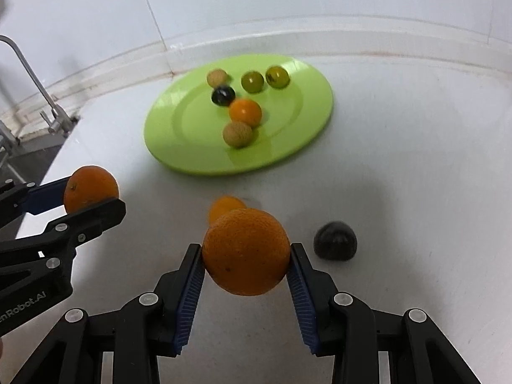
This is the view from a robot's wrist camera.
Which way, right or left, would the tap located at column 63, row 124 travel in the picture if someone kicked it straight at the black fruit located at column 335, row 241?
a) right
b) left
a
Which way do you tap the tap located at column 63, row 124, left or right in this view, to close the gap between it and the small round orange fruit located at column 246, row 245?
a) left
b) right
b
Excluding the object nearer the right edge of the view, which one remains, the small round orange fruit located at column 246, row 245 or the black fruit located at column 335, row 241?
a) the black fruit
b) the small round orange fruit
b
